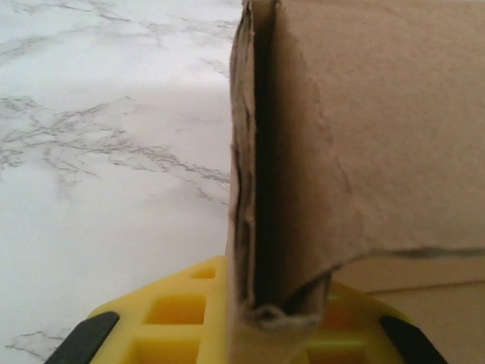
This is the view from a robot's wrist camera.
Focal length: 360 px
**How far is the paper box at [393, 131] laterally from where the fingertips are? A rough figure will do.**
right 1 in

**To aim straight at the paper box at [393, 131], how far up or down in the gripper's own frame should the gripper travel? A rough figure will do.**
up 2 in

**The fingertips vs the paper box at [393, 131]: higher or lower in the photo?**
lower

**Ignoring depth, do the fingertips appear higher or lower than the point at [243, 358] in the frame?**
higher

